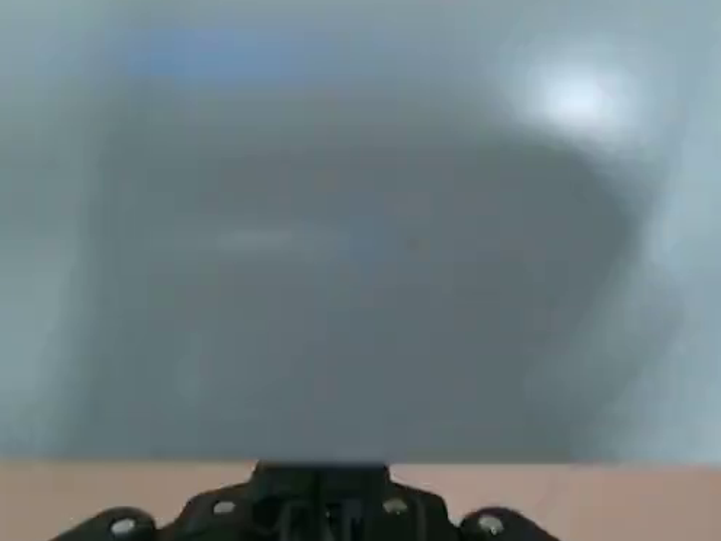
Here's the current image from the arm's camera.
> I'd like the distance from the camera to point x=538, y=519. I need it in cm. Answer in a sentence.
Seen from the camera, point x=538, y=519 lies at a depth of 42.8cm.
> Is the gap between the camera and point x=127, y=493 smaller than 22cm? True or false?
False
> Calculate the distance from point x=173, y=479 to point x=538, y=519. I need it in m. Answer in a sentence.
Taking depth into account, point x=173, y=479 and point x=538, y=519 are 0.287m apart.
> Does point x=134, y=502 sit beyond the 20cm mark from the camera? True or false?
True
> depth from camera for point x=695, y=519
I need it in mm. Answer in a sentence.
The distance from the camera to point x=695, y=519 is 417mm.
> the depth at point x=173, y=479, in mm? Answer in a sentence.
The distance between the lens and point x=173, y=479 is 449mm.
